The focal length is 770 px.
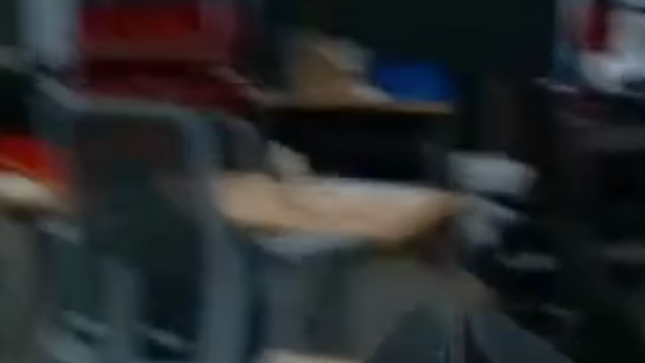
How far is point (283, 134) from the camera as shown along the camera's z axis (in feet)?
12.542

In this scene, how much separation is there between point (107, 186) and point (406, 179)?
2.048m

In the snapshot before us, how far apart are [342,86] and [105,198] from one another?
2.042m

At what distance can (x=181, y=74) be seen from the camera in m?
3.899

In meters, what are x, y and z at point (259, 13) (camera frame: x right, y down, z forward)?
(-0.312, -0.858, 4.005)

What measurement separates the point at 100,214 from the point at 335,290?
886 mm

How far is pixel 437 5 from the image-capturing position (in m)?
3.732

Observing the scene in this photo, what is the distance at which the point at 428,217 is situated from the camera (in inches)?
89.97

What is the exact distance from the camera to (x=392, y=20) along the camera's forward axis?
12.474 ft

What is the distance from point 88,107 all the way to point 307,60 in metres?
2.070

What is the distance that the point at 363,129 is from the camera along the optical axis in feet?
12.143

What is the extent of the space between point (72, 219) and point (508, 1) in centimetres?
247.6

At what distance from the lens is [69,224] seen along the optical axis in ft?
6.185

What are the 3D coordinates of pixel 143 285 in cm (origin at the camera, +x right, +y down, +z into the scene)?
(-41.6, 24.6, 183.1)

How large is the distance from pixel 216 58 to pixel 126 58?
516 mm

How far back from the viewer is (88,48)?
413.9 cm

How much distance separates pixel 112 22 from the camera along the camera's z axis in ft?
13.736

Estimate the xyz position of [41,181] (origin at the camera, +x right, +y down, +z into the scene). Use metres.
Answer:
(-0.933, 0.003, 2.645)
